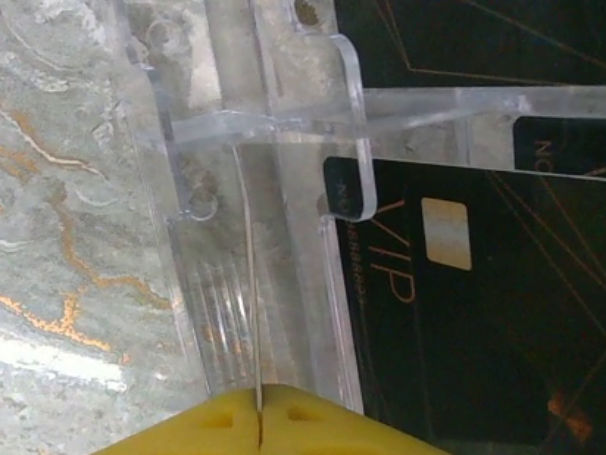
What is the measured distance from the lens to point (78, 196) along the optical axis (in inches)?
4.72

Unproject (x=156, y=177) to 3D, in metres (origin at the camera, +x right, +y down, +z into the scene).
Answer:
(-0.032, -0.011, 0.124)

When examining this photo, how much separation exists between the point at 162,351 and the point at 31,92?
66mm

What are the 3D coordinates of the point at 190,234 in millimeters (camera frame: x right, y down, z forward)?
(-26, 2, 130)

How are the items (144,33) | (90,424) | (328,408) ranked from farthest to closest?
(90,424), (144,33), (328,408)

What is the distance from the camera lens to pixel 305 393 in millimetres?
90

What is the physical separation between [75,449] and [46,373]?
0.022 meters

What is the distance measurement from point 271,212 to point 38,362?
6.3 centimetres

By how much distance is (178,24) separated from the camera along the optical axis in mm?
117

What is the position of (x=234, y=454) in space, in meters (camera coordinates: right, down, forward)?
(-0.008, 0.028, 0.071)

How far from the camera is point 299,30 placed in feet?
0.402

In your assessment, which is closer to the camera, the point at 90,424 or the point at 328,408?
the point at 328,408

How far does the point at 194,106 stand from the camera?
0.122 meters

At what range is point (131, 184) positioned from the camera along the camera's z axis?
123mm

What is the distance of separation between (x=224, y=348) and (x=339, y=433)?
2.67 inches

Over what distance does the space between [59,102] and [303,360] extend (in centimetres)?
8.4

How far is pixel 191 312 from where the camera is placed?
0.443ft

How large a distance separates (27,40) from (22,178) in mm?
28

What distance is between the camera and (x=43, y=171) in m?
0.116

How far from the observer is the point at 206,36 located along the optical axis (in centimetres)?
11.9

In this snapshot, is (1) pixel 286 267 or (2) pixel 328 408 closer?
(2) pixel 328 408

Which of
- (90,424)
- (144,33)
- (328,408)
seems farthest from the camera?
(90,424)

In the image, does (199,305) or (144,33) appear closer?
(144,33)
